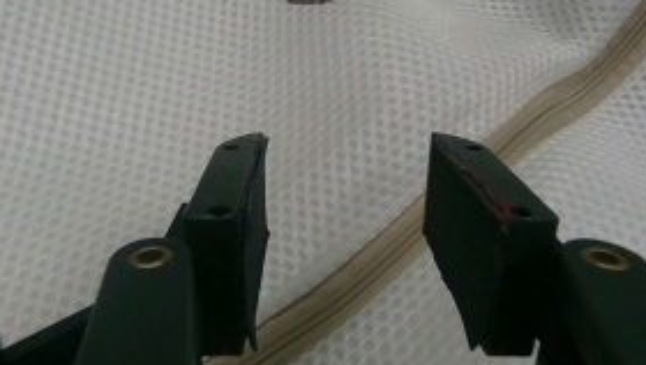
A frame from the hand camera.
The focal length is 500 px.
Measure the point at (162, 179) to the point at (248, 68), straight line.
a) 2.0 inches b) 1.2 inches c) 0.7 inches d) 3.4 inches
a)
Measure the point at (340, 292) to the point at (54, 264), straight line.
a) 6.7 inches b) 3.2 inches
b)
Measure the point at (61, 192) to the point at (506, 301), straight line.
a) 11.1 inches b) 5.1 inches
b)
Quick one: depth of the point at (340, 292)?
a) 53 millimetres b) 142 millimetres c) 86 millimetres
b)
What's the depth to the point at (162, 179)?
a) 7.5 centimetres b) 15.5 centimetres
b)
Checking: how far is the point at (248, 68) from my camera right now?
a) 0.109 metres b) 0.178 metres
b)
